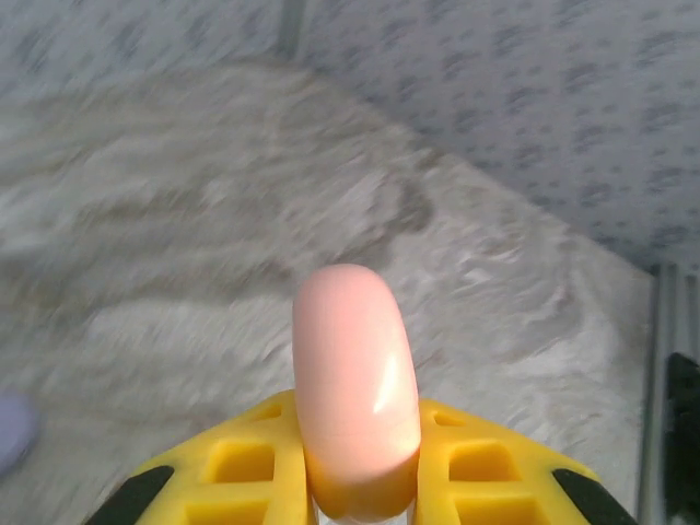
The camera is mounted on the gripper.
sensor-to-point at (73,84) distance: 510mm
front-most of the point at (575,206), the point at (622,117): the point at (622,117)
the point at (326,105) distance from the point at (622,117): 423mm
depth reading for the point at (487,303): 453mm
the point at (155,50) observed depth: 590mm
